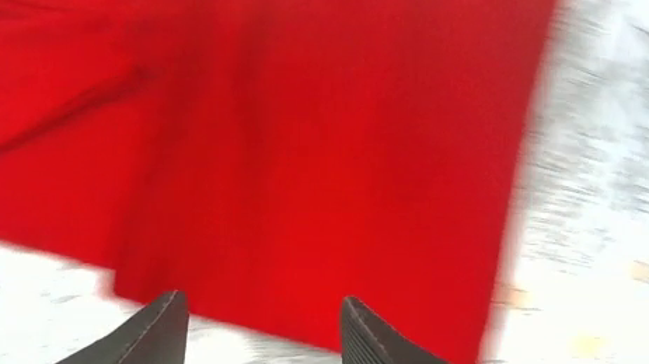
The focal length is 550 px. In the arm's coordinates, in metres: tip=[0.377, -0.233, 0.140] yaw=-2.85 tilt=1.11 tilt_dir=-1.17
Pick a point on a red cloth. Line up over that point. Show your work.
Red cloth: at (267, 129)
Where the gripper would land: (314, 331)
Gap right in the picture ≈ -0.022 m
Gap up in the picture ≈ 0.103 m
Picture right, in the arm's axes = (cos(yaw), sin(yaw)) = (cos(-2.85), sin(-2.85)) = (-0.958, -0.287)
Picture up, in the arm's axes = (-sin(yaw), cos(yaw)) = (0.287, -0.958)
Move = gap right × picture right + gap up × picture up = -0.022 × (-0.958, -0.287) + 0.103 × (0.287, -0.958) = (0.051, -0.092) m
Goal = tip + move = (0.377, -0.233) + (0.051, -0.092) = (0.428, -0.325) m
Distance to move = √(0.051² + (-0.092)²) = 0.105 m
Lined up before moving (within 0.02 m)? 0.105 ≥ 0.02, so no
